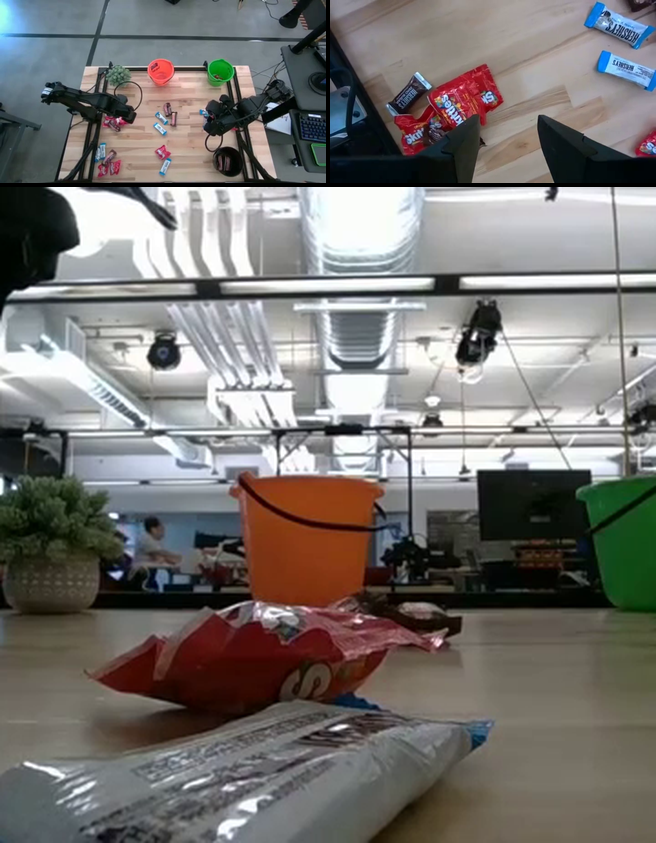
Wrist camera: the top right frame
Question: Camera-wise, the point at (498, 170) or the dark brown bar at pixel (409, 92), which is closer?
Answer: The dark brown bar at pixel (409, 92)

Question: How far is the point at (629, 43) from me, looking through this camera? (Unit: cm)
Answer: Roughly 24.7 cm

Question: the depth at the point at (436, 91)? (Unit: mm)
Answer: Roughly 236 mm

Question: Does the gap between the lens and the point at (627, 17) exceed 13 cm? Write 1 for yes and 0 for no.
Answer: 1

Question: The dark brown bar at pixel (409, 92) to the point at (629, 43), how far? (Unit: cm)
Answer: Roughly 33.6 cm

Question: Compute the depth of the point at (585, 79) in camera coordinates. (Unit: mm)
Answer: Roughly 257 mm

